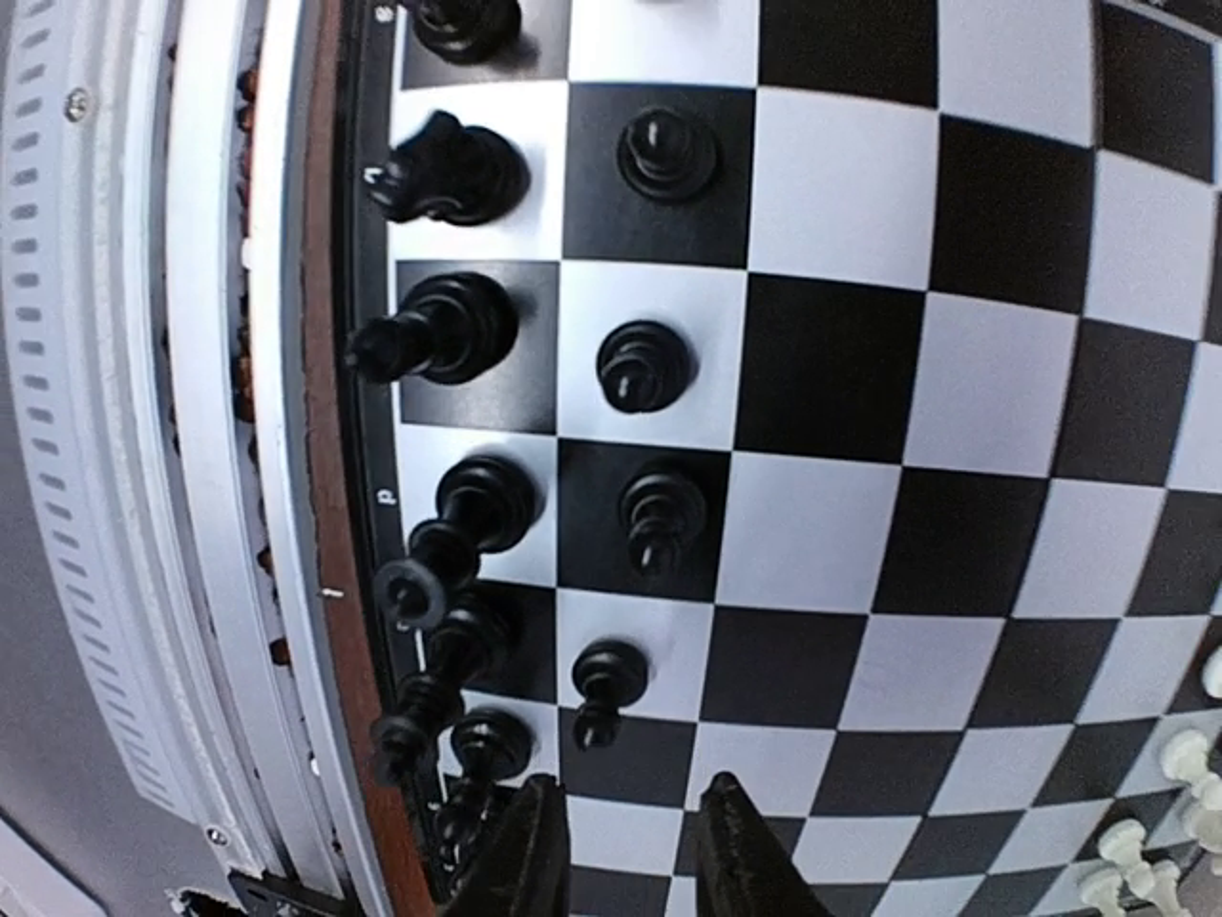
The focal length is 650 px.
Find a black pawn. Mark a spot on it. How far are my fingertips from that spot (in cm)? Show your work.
Where the fingertips would meet: at (631, 801), depth ≈ 9.2 cm
Black pawn: at (608, 677), depth ≈ 12.4 cm
Forward = object depth - fingertip depth = 12.4 - 9.2 = 3.2 cm
Right of the fingertips ≈ -0.4 cm
Down from the fingertips ≈ -1.0 cm
Total distance = √(forward² + right² + down²) = √(3.2² + (-0.4)² + (-1.0)²) = 3.4 cm
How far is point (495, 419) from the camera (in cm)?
11.8
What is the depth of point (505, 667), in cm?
13.6
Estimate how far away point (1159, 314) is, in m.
0.093
